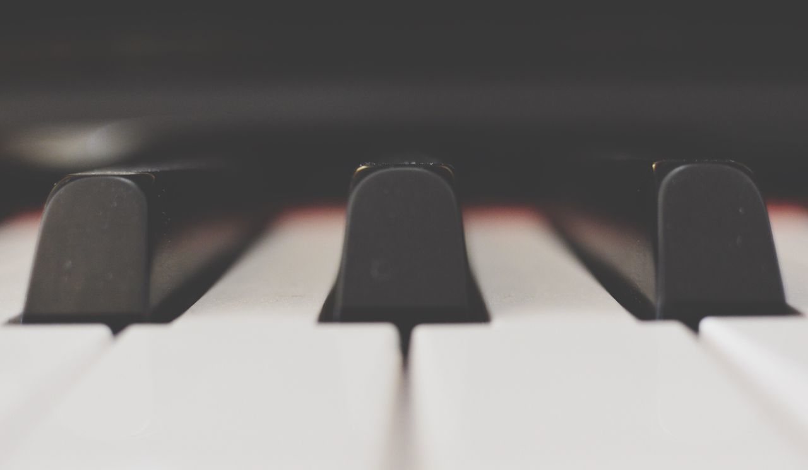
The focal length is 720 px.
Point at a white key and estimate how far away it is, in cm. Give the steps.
Pixel: (228, 400)
Opposite edges: (14, 455), (399, 377)
Size in pixels = sqrt((399 - 14)^2 + (455 - 377)^2) = 393 px
Real size: about 2.7 cm
Distance from the camera = focal length * real size / size in pixels = 720 * 2.7 / 393 = 4.9 cm
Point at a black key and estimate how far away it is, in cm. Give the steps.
Pixel: (137, 244)
Opposite edges: (29, 285), (255, 196)
Size in pixels = sqrt((255 - 29)^2 + (285 - 196)^2) = 243 px
Real size: about 2.1 cm
Distance from the camera = focal length * real size / size in pixels = 720 * 2.1 / 243 = 6.2 cm
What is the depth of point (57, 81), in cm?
8.5
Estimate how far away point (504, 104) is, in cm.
8.5
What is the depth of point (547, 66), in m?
0.085
